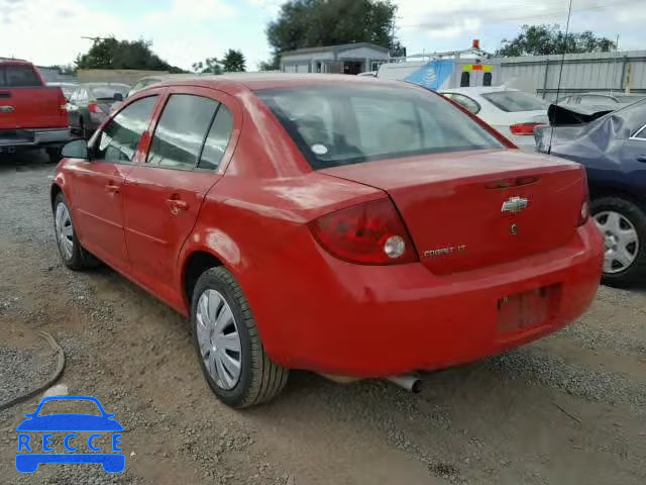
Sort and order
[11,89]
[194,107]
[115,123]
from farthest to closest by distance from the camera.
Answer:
[11,89]
[115,123]
[194,107]

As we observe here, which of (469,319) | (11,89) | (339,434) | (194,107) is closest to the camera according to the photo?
(469,319)

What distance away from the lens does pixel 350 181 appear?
2.43 meters

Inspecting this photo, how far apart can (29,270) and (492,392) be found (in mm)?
3913

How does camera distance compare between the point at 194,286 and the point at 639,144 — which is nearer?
the point at 194,286

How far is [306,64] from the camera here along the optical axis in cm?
3123

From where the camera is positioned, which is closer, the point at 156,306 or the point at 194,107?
the point at 194,107

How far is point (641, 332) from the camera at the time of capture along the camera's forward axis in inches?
153

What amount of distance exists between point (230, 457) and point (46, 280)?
2.92 meters

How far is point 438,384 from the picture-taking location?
316cm

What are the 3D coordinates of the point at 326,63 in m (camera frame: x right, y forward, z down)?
(0.17, 29.08, -8.59)

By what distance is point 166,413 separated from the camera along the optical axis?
2.94 m

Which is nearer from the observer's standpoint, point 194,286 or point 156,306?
point 194,286

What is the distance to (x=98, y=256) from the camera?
4.32m

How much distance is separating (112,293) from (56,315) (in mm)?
489

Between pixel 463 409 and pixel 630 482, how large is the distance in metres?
0.77

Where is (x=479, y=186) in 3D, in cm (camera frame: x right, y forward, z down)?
(63, 244, -23)

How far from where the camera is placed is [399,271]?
229cm

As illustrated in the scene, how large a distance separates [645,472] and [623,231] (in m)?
2.57

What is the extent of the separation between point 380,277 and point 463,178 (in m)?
0.56

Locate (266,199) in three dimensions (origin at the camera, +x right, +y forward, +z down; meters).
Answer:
(-0.23, 2.53, -0.18)

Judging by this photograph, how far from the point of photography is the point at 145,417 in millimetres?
2906

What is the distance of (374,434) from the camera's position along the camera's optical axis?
2.76m
